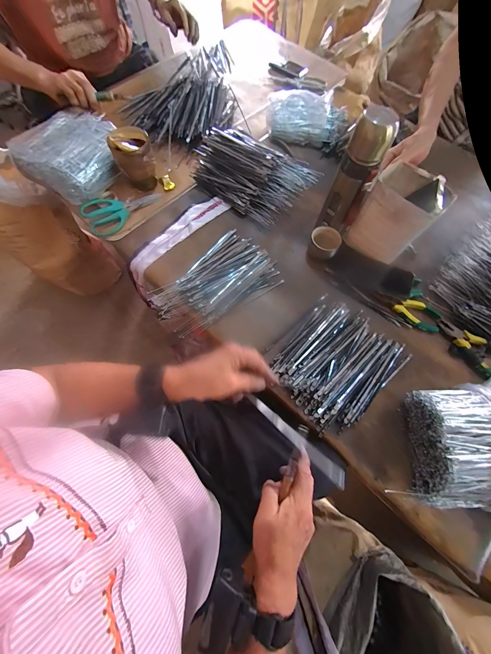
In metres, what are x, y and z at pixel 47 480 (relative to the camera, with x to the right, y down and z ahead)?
(-0.164, 0.127, 0.204)

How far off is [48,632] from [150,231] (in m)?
0.61

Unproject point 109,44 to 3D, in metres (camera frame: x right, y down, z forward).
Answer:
(-0.452, -0.941, 0.820)

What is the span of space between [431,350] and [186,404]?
19.04 inches

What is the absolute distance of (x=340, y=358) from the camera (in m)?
0.46

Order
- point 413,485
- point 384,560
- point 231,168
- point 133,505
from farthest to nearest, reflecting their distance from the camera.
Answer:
point 231,168 > point 384,560 > point 413,485 > point 133,505

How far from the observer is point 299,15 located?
1.17 metres

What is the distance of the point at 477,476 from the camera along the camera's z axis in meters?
0.35

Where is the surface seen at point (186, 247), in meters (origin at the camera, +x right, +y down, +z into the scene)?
(-0.135, -0.184, 0.568)

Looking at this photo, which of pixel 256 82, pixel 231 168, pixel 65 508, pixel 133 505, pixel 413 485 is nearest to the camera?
pixel 65 508

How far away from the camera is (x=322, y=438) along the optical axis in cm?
42.7

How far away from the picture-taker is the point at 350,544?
500 mm

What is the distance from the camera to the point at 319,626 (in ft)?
1.38

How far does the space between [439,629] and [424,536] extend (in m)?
0.21

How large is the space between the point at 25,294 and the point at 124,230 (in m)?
0.94

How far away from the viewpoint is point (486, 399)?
0.40m

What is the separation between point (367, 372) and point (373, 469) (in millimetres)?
164

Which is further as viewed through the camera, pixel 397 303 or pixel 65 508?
pixel 397 303

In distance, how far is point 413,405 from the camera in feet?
1.39

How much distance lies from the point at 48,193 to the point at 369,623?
1286mm

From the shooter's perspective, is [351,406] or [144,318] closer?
[351,406]

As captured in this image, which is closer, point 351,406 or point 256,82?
point 351,406

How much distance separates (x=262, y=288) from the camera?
53.1 centimetres
